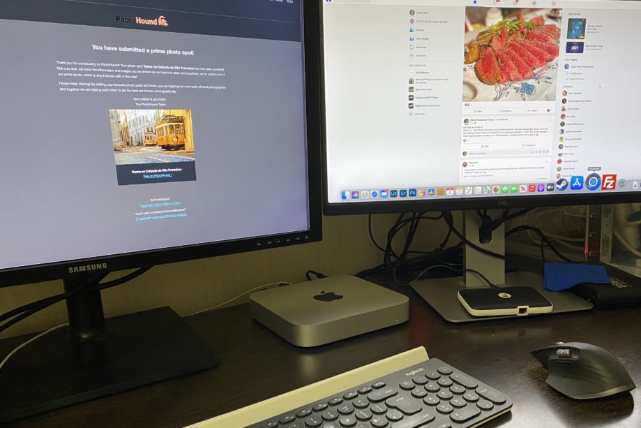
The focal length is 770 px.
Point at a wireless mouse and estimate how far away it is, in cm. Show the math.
Location: (584, 370)
Edges: (531, 353), (634, 385)
Size in the image = sqrt((634 - 531)**2 + (385 - 353)**2) = 108 px
Physical size ~ 11.3 cm
Distance from the camera = focal length * physical size / size in the image = 770 * 11.3 / 108 = 80.6 cm
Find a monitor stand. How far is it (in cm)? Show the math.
Location: (492, 271)
Edges: (411, 283), (591, 304)
Size in the image = sqrt((591 - 411)**2 + (304 - 283)**2) = 181 px
Physical size ~ 25.3 cm
Distance from the camera = focal length * physical size / size in the image = 770 * 25.3 / 181 = 107.6 cm
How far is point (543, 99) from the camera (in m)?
0.98
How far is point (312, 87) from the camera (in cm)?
89.9
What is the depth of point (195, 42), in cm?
82.2
